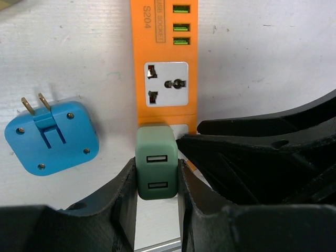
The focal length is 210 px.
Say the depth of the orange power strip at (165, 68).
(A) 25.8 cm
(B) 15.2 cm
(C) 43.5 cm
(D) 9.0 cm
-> B
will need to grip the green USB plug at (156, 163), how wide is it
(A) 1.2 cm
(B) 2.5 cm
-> B
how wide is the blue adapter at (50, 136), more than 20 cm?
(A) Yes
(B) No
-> B
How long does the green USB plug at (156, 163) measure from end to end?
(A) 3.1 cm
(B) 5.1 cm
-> B
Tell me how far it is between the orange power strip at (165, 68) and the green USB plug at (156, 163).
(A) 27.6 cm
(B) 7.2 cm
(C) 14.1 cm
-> B
